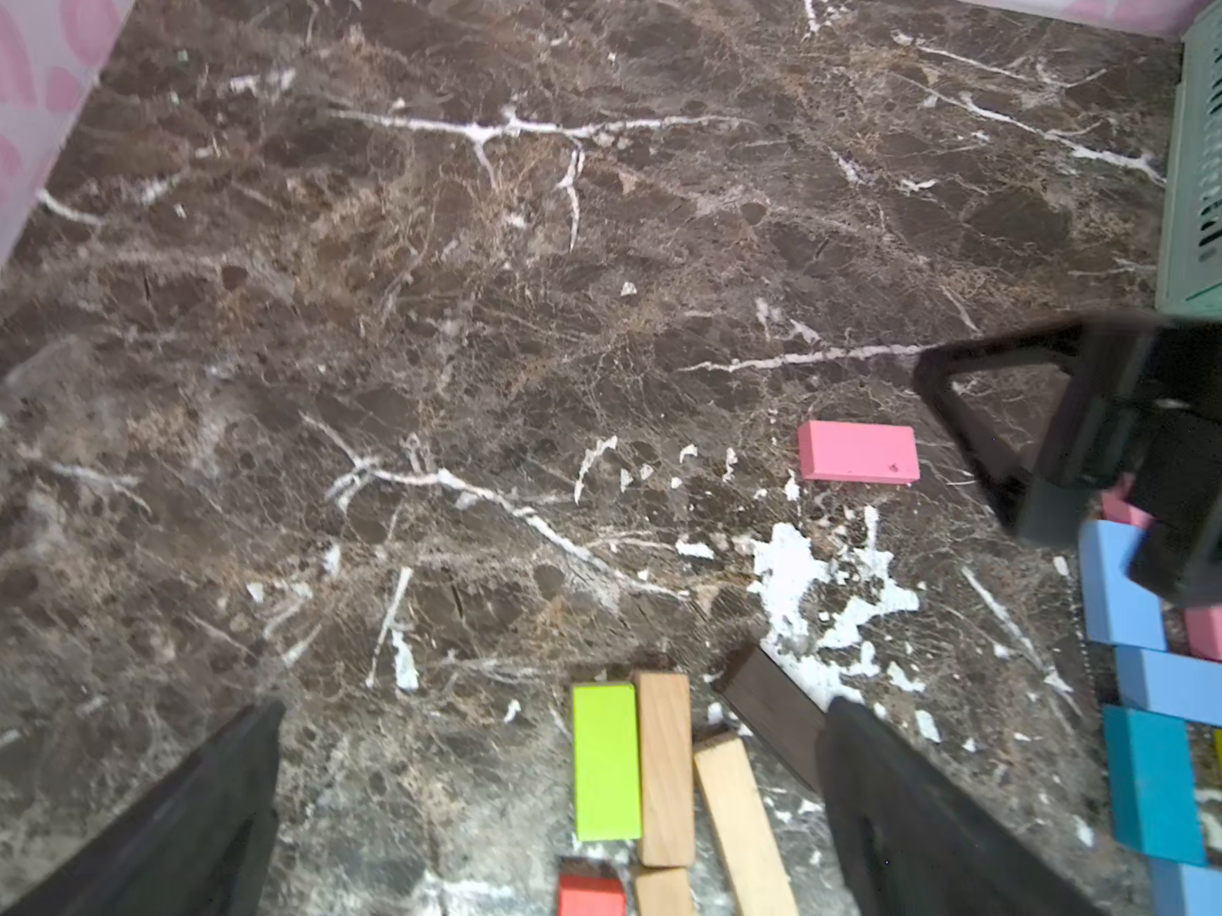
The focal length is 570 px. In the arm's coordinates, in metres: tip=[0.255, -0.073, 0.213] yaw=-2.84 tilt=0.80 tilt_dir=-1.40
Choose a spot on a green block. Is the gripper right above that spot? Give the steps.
Green block: pixel (604, 705)
Going straight down, the gripper lands at: (493, 652)
Error right in the image ≈ 0.053 m
Error up in the image ≈ -0.022 m
Image right, in the arm's axes = (cos(yaw), sin(yaw)) = (cos(-2.84), sin(-2.84)) = (-0.955, -0.297)
Image up, in the arm's axes = (-sin(yaw), cos(yaw)) = (0.297, -0.955)
Move = error right · image right + error up · image up = 0.053 · (-0.955, -0.297) + (-0.022) · (0.297, -0.955) = (-0.057, 0.005) m
Goal = tip + move = (0.255, -0.073) + (-0.057, 0.005) = (0.198, -0.068) m
Length of the move = √((-0.057)² + 0.005²) = 0.057 m
Lined up (within 0.02 m)? 0.057 ≥ 0.02, so no
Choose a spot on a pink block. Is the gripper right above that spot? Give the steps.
Pink block: pixel (847, 451)
Going straight down, the gripper lands at: (493, 652)
Error right in the image ≈ 0.192 m
Error up in the image ≈ 0.097 m
Image right, in the arm's axes = (cos(yaw), sin(yaw)) = (cos(-2.84), sin(-2.84)) = (-0.955, -0.297)
Image up, in the arm's axes = (-sin(yaw), cos(yaw)) = (0.297, -0.955)
Move = error right · image right + error up · image up = 0.192 · (-0.955, -0.297) + 0.097 · (0.297, -0.955) = (-0.155, -0.150) m
Goal = tip + move = (0.255, -0.073) + (-0.155, -0.150) = (0.100, -0.223) m
Length of the move = √((-0.155)² + (-0.150)²) = 0.216 m
Lined up (within 0.02 m)? 0.216 ≥ 0.02, so no
